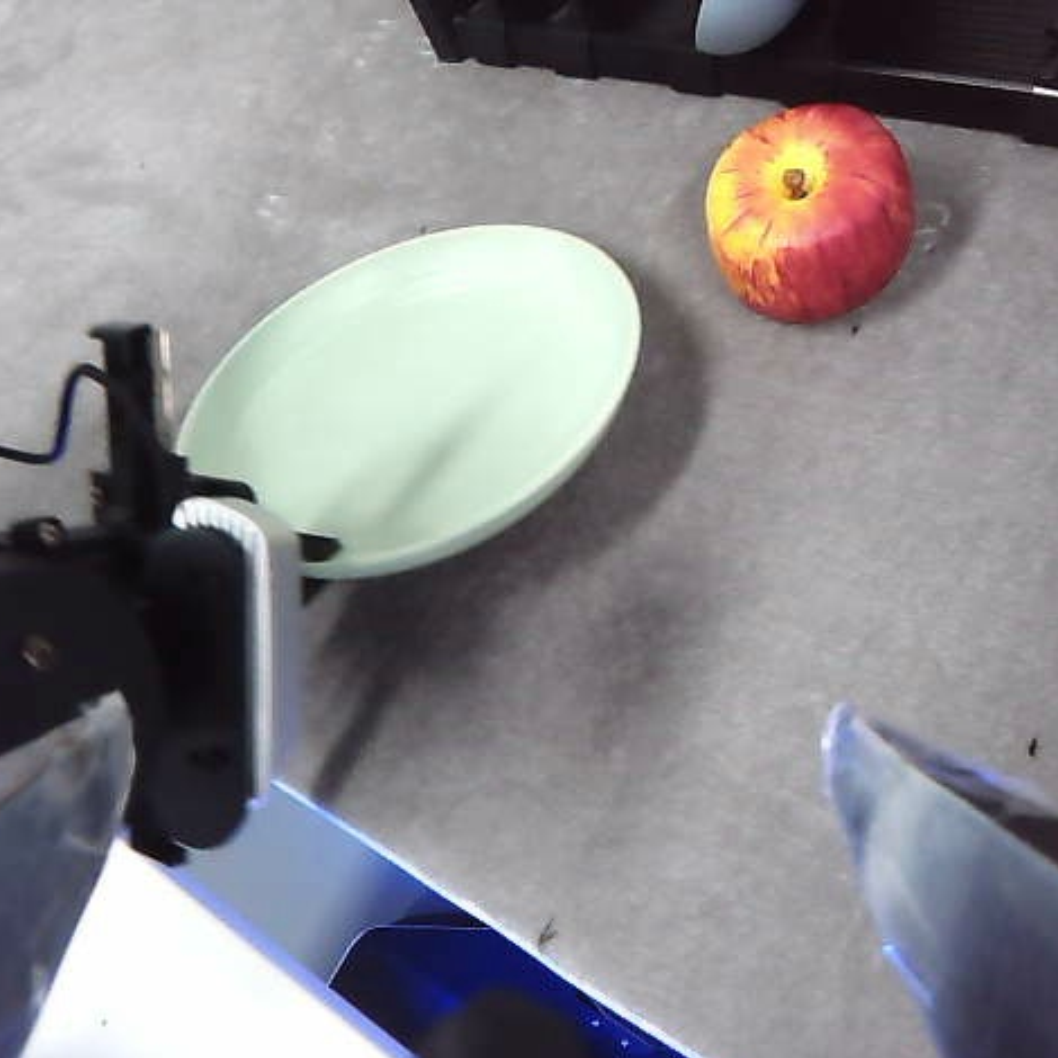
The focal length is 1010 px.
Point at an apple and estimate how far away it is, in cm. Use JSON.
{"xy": [807, 208], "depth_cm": 34.3}
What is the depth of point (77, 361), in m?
0.55
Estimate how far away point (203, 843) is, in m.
0.26
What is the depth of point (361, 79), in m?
0.56
